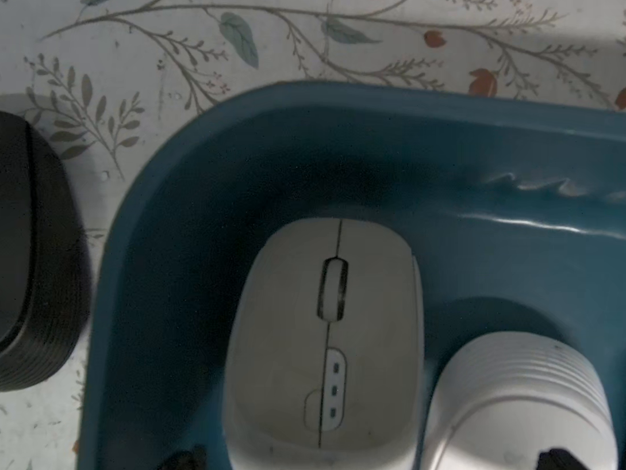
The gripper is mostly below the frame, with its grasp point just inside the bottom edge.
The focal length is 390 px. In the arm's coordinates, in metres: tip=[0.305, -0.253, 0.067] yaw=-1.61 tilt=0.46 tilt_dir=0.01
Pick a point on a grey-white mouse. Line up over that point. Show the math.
Grey-white mouse: pixel (323, 360)
Where the gripper would land: (366, 434)
Offset right in the image ~ -0.012 m
Offset up in the image ~ 0.021 m
Image right, in the arm's axes = (cos(yaw), sin(yaw)) = (cos(-1.61), sin(-1.61)) = (-0.039, -0.999)
Image up, in the arm's axes = (-sin(yaw), cos(yaw)) = (0.999, -0.039)
Move = offset right * image right + offset up * image up = -0.012 * (-0.039, -0.999) + 0.021 * (0.999, -0.039) = (0.021, 0.011) m
Goal = tip + move = (0.305, -0.253) + (0.021, 0.011) = (0.326, -0.242) m
Distance to move = sqrt(0.021**2 + 0.011**2) = 0.024 m
Already lined up (within 0.02 m)? 0.024 >= 0.02, so no
